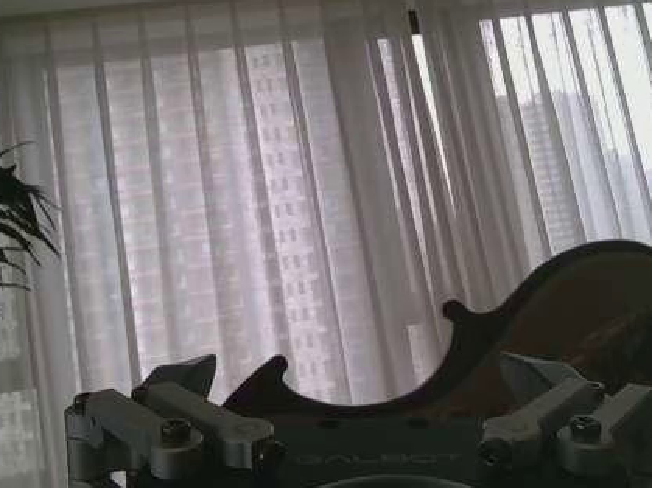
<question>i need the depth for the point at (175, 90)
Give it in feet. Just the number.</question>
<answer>8.0</answer>
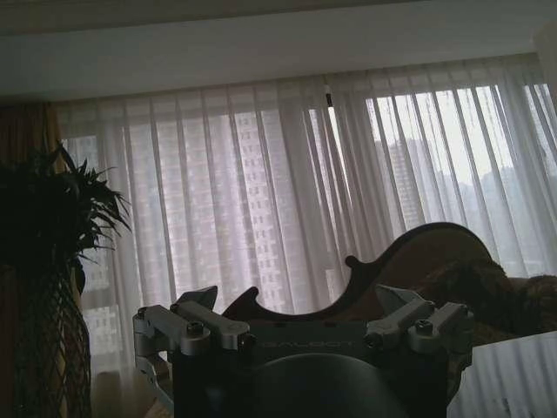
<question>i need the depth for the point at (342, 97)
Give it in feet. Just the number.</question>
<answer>8.7</answer>
